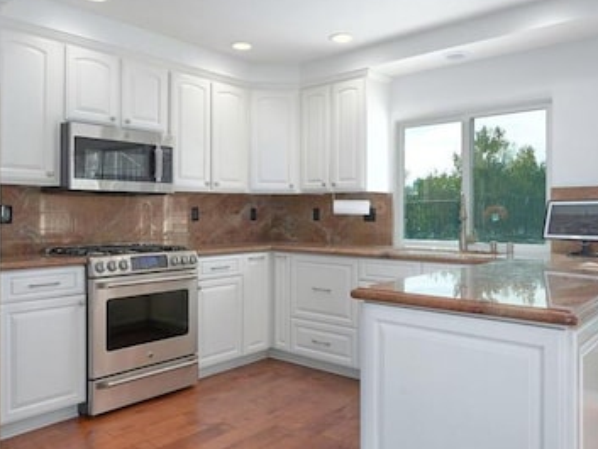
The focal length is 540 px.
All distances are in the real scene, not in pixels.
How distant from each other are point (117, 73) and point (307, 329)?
227 cm

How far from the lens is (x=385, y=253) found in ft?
12.4

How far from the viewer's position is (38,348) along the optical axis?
289 cm

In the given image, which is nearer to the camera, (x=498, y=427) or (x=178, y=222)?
(x=498, y=427)

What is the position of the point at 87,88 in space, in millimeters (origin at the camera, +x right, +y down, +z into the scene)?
(-1346, -861, 3399)

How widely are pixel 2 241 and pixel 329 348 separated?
2.30m

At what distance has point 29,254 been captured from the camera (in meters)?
3.35

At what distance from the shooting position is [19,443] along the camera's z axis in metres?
2.79

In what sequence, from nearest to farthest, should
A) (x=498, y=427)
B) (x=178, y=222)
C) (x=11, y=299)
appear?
1. (x=498, y=427)
2. (x=11, y=299)
3. (x=178, y=222)

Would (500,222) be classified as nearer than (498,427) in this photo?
No

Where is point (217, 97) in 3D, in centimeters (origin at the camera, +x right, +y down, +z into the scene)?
(-65, -101, 426)

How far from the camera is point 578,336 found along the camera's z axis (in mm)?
1485

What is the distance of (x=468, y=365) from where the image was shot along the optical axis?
1608mm

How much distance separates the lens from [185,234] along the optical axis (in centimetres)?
438

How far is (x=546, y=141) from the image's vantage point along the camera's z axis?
3.71m

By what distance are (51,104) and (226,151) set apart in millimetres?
1425

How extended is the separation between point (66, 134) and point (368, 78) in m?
2.22

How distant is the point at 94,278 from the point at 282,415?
134 cm

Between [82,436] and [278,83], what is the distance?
3016 millimetres

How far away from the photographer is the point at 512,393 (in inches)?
60.1

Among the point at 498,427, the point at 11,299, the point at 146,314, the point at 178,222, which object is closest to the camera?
the point at 498,427

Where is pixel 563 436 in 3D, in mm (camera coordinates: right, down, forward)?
(683, 548, 1440)

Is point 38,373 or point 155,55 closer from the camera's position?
point 38,373
